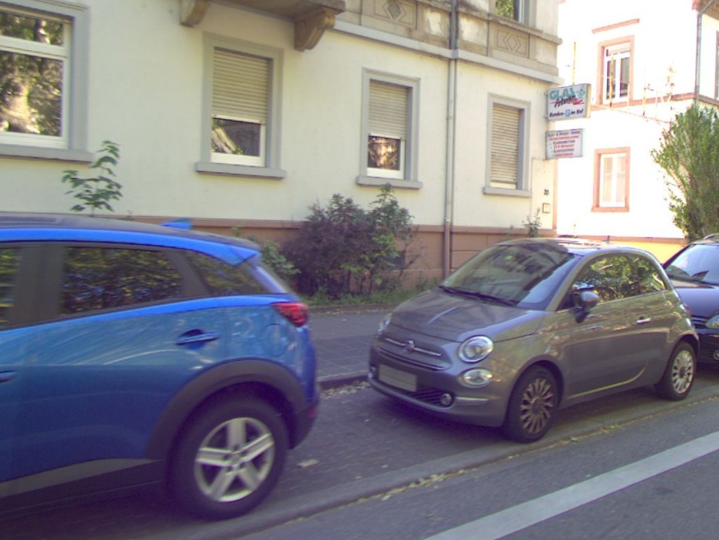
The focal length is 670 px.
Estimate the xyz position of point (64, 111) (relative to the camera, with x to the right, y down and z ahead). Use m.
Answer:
(-3.92, -2.07, 9.35)

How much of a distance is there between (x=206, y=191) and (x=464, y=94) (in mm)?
5570

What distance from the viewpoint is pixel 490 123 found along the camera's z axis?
44.3 ft

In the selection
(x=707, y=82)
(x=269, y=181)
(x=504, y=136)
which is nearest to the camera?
(x=269, y=181)

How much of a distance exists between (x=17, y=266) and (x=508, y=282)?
392 cm

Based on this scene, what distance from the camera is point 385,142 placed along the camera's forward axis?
1396cm

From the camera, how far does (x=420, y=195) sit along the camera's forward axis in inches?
502

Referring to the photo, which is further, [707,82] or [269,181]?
[707,82]

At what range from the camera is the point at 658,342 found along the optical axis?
6.15 m

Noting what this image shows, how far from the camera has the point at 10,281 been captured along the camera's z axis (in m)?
3.19

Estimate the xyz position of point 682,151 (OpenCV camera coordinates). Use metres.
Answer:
(9.27, -3.25, 18.48)

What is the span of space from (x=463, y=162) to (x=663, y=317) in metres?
7.53

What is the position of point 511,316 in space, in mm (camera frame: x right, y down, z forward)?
(1170, 347, 5101)

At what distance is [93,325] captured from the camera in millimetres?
3354

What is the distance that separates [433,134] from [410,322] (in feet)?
25.9

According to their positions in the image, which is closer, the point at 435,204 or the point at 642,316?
the point at 642,316

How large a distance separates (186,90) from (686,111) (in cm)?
1468

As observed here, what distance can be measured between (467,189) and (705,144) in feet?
27.5

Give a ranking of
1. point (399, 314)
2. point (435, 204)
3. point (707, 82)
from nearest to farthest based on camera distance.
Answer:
point (399, 314)
point (435, 204)
point (707, 82)

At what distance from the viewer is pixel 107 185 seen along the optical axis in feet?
28.8

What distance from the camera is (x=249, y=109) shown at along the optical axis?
10.8 m

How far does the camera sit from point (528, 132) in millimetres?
14190

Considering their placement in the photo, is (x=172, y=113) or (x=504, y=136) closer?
(x=172, y=113)
